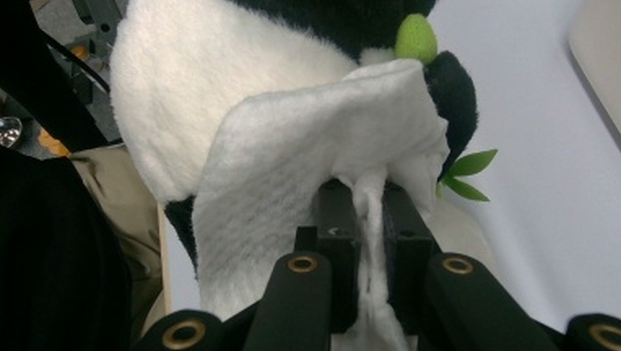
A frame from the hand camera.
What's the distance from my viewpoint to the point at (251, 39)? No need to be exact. 110 mm.
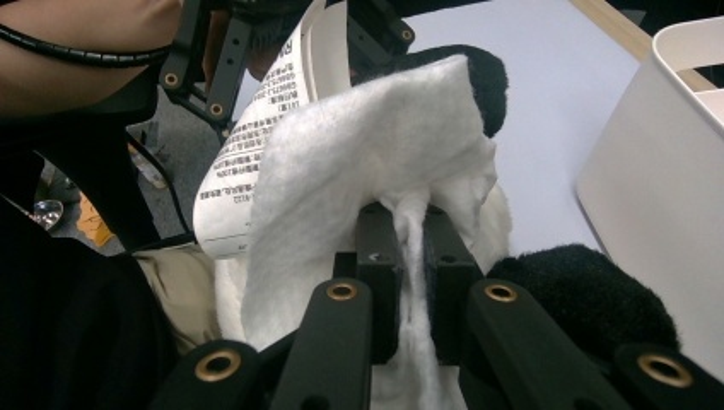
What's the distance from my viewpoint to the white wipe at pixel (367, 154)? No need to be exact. 93 mm.
